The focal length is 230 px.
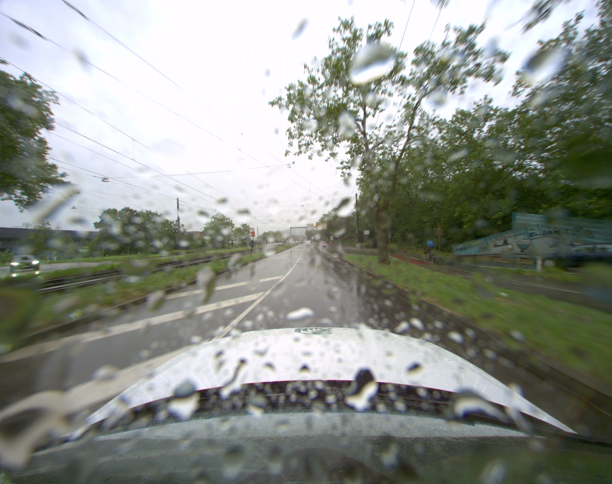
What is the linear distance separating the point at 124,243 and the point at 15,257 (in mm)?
23563

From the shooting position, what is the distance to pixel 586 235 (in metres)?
15.1

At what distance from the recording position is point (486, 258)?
64.8 feet

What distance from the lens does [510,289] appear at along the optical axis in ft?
22.0

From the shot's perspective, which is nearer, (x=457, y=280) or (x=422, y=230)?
(x=457, y=280)

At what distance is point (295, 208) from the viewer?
7358 cm

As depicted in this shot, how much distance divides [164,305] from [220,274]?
17.7 feet

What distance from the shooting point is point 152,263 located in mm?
18576

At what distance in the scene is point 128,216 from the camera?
5245 cm

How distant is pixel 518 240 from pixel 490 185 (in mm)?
8368

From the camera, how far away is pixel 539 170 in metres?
18.6

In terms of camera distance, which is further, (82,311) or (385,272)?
(385,272)

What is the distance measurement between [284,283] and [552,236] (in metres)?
20.3

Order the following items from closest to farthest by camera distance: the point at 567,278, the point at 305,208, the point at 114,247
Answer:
the point at 567,278 < the point at 114,247 < the point at 305,208

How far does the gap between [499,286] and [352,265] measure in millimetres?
7545

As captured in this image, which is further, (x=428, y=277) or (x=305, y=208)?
(x=305, y=208)

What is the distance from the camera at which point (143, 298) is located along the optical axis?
6.04 metres

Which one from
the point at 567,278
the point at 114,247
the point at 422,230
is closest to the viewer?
the point at 567,278

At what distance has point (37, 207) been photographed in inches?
1030

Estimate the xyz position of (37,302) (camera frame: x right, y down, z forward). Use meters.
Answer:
(-5.69, 1.27, 4.77)

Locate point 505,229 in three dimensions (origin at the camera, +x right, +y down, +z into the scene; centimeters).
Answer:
(1762, -103, 2065)

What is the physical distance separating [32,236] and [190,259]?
51566 mm

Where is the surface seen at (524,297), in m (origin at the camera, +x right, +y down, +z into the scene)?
(5.27, 1.39, 5.64)
